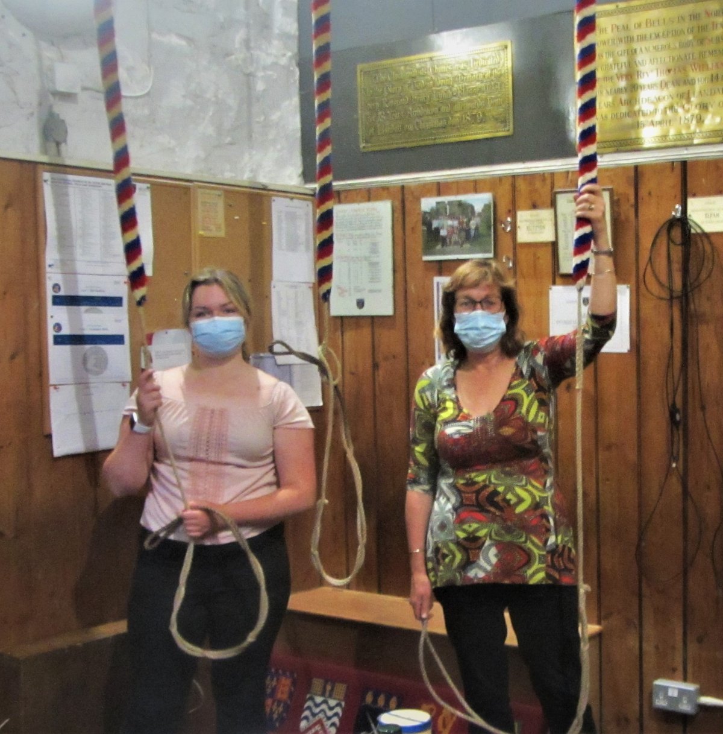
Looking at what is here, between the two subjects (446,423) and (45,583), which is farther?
(45,583)

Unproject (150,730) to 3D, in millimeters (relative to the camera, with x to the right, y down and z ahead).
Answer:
(-438, 753, 1958)

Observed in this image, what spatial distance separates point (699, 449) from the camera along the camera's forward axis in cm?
259

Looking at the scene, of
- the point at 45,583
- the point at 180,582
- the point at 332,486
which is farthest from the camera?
the point at 332,486

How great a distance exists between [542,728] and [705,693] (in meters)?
0.49

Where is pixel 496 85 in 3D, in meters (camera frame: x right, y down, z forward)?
(0.41, -0.85, 2.84)

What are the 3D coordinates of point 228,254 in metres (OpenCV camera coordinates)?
(-0.40, -0.34, 2.84)

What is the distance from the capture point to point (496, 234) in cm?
285

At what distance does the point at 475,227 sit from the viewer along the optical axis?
2867 millimetres

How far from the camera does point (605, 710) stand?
2.74 meters

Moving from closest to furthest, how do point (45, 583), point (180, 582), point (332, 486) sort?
1. point (180, 582)
2. point (45, 583)
3. point (332, 486)

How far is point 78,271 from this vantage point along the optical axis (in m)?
2.47

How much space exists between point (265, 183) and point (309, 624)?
1.39m

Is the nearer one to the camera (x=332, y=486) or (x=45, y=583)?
(x=45, y=583)

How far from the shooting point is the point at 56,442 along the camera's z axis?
2430 millimetres

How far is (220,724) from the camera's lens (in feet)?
6.68

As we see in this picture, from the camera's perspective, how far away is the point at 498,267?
2.09 m

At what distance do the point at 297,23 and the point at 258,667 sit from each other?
7.06 feet

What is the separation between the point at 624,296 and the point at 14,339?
1639mm

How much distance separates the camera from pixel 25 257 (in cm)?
238

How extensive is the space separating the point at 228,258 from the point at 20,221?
66 centimetres

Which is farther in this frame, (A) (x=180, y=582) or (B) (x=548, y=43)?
(B) (x=548, y=43)

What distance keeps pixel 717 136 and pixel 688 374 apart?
643 millimetres
